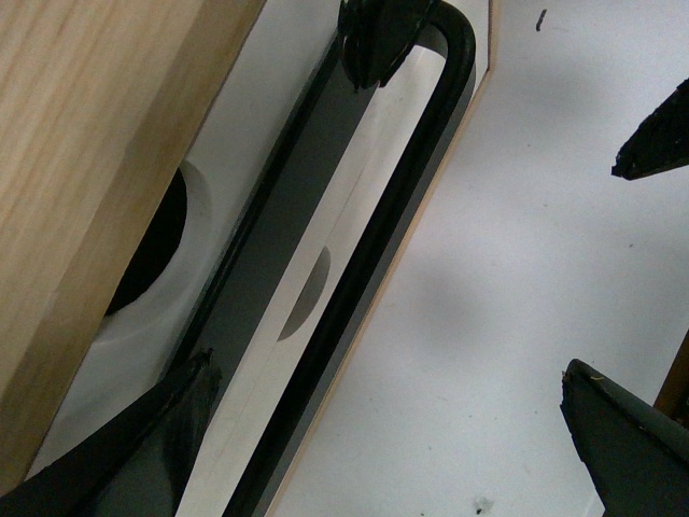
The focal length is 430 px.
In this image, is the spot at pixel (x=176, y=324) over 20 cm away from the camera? nope
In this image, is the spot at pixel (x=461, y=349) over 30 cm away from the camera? nope
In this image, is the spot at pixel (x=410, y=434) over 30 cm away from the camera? nope
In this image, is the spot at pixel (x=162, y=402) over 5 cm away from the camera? yep
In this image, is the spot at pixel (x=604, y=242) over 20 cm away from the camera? yep
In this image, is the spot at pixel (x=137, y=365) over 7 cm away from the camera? yep
